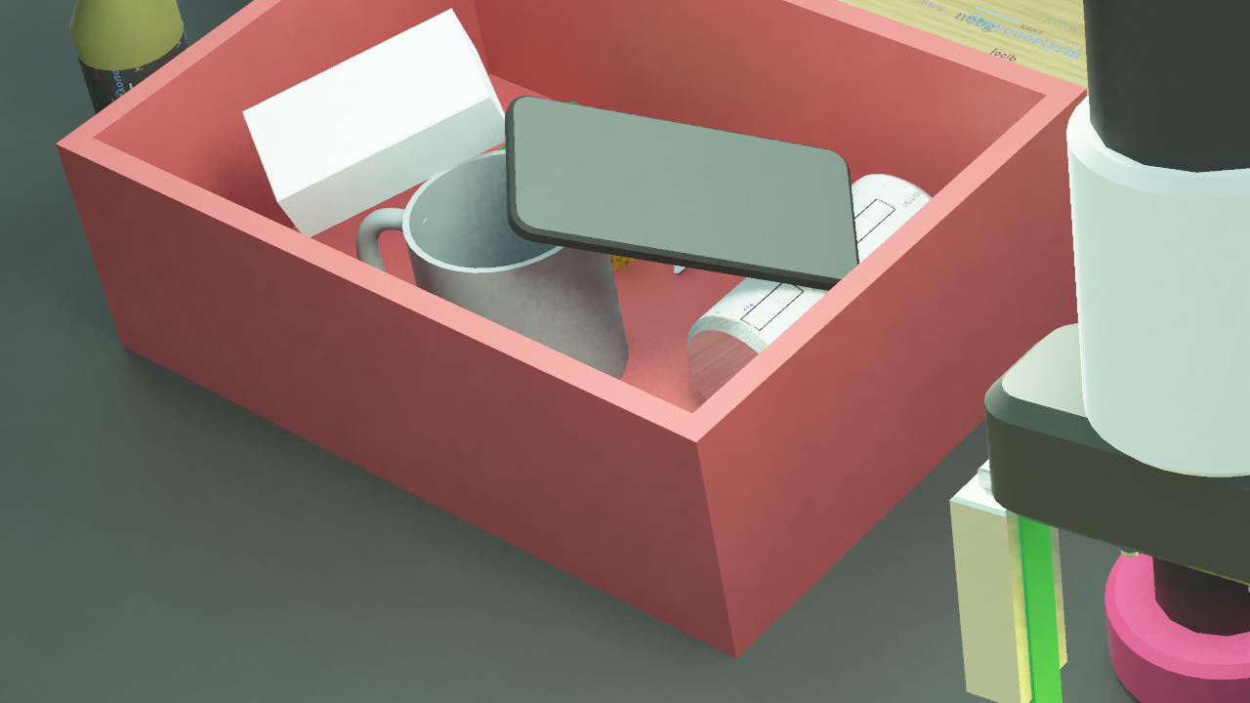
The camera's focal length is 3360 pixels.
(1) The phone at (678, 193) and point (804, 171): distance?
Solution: Just about 0.06 meters.
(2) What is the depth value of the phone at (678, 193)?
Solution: Looks like 1.43 meters.
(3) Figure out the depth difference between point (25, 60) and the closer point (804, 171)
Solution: Point (25, 60) is farther by 0.32 meters.
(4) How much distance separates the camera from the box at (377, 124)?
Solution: Approximately 1.47 meters.
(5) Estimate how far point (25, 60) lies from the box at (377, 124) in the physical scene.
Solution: Roughly 0.38 meters.
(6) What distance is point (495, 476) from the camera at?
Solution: Roughly 1.42 meters from the viewpoint.
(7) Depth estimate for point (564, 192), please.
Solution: I'd estimate 1.41 meters.
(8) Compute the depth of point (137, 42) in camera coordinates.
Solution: It's roughly 1.62 meters from the lens.
